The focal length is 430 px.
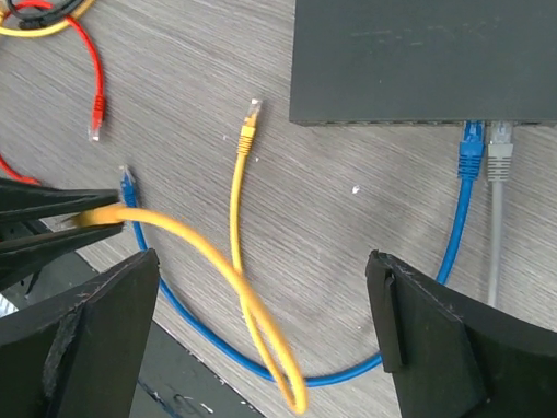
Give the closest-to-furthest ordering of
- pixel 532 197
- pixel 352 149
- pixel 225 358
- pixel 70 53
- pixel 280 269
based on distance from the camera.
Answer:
pixel 532 197 < pixel 352 149 < pixel 280 269 < pixel 225 358 < pixel 70 53

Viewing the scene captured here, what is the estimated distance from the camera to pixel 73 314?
8.7cm

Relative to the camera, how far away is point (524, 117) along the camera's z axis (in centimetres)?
23.4

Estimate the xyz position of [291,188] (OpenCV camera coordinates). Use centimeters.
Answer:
(1.0, -1.5, 31.9)

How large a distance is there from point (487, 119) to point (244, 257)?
195 mm

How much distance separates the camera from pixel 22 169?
1.468 ft

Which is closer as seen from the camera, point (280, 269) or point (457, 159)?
point (457, 159)

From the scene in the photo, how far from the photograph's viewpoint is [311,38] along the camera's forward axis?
28.2 centimetres

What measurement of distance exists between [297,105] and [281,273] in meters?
0.124

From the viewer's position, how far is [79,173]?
412 millimetres

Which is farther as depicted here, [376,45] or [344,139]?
[344,139]

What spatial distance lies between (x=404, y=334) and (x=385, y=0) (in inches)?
8.62

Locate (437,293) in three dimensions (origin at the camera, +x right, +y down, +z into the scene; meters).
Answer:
(0.038, 0.020, 0.102)

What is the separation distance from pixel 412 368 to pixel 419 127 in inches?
7.94

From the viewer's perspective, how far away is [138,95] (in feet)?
1.236

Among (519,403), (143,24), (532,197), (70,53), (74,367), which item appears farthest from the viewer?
(70,53)

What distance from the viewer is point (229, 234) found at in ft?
1.124

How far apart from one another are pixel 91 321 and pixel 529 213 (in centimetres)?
25.0

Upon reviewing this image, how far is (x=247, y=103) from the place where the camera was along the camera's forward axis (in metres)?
0.332

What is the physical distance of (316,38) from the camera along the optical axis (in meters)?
0.281

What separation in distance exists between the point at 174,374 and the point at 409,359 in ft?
1.006

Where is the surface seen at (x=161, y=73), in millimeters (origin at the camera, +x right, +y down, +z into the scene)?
(-101, -116, 365)

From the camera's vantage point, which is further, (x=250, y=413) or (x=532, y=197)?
(x=250, y=413)
